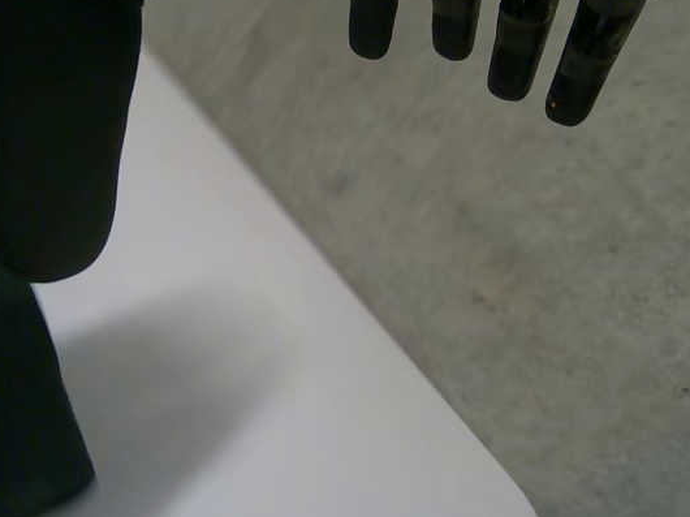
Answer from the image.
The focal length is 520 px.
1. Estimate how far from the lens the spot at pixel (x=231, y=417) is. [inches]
Close to 14 in.
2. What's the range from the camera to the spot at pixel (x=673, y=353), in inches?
Estimated at 21 in.
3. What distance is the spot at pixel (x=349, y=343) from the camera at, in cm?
Roughly 52 cm from the viewpoint.
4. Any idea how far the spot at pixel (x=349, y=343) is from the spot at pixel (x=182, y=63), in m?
~0.39 m
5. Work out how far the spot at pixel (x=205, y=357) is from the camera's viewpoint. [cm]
I'd say 37 cm.
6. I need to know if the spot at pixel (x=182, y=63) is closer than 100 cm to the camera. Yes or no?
yes
